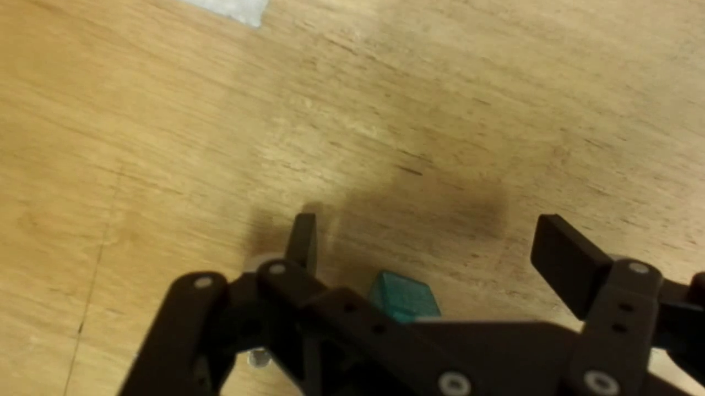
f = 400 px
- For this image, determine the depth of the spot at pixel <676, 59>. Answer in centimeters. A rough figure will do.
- 15 centimeters
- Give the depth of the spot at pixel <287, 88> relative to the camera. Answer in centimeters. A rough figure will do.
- 15 centimeters
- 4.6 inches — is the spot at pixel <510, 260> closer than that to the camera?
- No
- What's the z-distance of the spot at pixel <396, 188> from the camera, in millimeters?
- 167 millimeters
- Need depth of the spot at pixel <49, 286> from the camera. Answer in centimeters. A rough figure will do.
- 18 centimeters
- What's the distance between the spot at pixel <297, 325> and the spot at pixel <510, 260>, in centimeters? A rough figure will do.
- 11 centimeters
